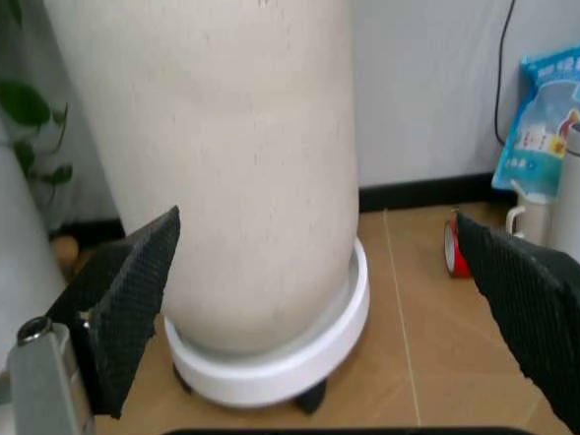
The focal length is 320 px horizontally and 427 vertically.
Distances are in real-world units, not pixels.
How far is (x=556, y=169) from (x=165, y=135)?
0.728 metres

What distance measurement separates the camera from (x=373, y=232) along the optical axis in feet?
2.856

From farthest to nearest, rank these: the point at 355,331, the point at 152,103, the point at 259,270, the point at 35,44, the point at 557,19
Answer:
the point at 35,44 > the point at 557,19 > the point at 355,331 > the point at 259,270 > the point at 152,103

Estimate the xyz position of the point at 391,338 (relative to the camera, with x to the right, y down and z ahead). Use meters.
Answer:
(0.193, 0.173, 0.611)

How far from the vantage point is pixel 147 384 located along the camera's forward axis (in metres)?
0.639

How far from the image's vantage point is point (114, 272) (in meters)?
0.084

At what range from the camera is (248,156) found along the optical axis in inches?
14.06

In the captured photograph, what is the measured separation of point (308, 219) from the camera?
41.3 centimetres

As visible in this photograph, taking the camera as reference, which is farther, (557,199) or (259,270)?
(557,199)

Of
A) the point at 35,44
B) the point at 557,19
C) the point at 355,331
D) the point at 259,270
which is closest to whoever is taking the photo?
the point at 259,270

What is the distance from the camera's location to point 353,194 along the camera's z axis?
476 mm

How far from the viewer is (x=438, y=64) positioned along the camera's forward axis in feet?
2.564

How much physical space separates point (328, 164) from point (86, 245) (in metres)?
1.069

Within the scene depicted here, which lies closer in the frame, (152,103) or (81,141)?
(152,103)

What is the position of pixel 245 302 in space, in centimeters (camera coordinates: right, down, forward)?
(-5.8, 8.4, 41.8)

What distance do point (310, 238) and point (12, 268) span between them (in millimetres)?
740

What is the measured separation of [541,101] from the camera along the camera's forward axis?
0.686m

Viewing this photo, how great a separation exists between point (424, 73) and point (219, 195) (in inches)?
25.44

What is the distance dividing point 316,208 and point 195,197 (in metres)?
0.152

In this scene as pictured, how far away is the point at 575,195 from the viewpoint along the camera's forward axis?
570mm

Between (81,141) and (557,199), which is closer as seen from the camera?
(557,199)

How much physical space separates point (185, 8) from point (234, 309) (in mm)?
272

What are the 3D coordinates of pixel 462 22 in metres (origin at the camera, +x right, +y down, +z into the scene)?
(0.402, -0.342, 0.744)
